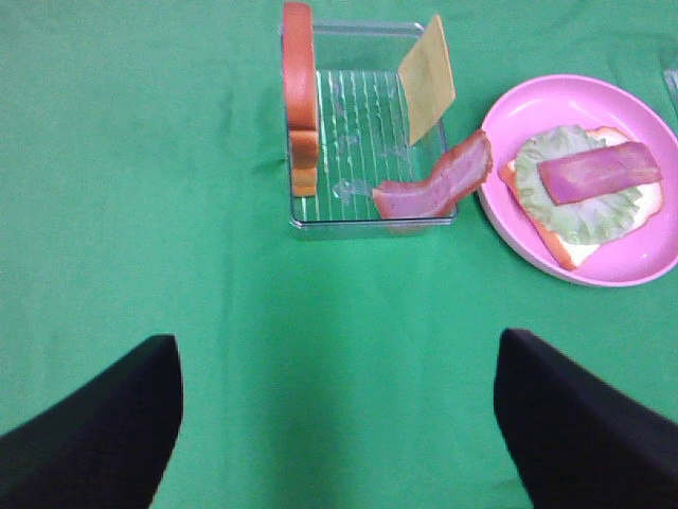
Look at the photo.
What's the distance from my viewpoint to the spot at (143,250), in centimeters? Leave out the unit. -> 40.7
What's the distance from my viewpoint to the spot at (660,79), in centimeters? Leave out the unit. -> 56.2
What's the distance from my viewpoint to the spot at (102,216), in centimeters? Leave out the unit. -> 41.1
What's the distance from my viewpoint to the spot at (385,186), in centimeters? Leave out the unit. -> 45.3
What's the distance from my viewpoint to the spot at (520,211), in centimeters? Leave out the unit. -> 47.0
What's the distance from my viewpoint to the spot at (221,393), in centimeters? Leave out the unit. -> 38.3
